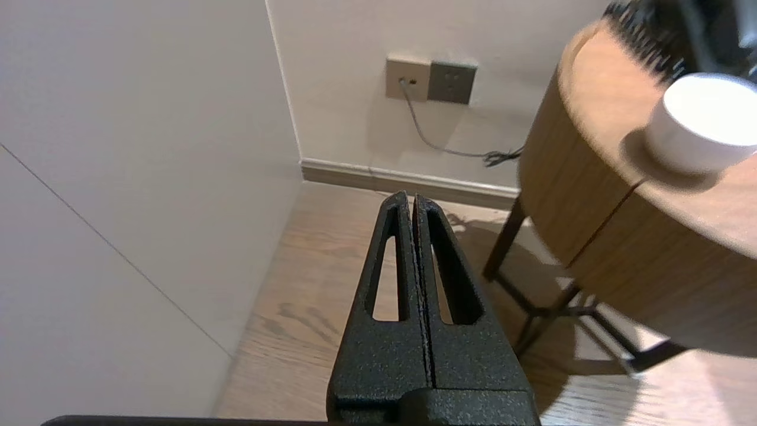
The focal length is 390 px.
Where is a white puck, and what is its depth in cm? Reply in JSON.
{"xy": [700, 120], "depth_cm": 29.5}
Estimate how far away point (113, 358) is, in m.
0.46
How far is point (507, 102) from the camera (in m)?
0.76
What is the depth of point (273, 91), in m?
0.79
